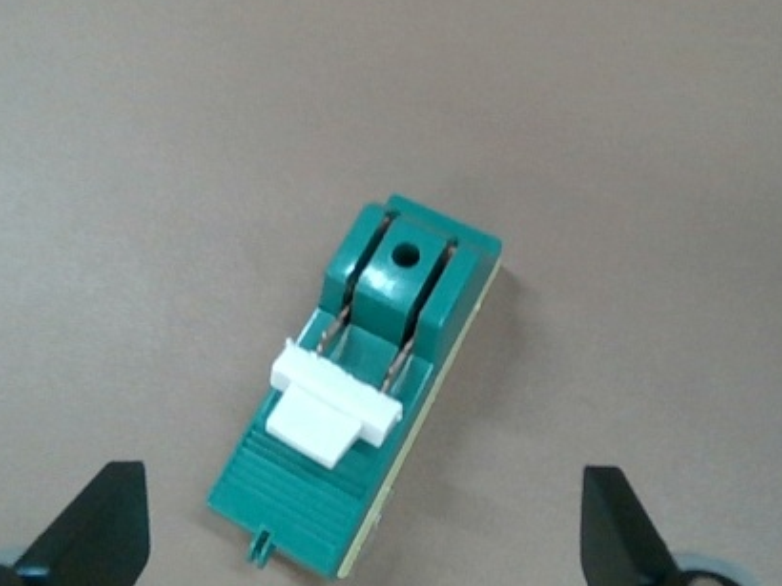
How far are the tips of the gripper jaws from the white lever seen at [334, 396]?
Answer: Distance from the claw tips to the white lever seen at [334, 396] is estimated at 4.7 cm.
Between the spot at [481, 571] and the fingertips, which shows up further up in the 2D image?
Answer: The fingertips are further up in the 2D image.
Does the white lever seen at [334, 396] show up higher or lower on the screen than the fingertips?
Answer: In the picture, the white lever seen at [334, 396] appears higher than the fingertips.
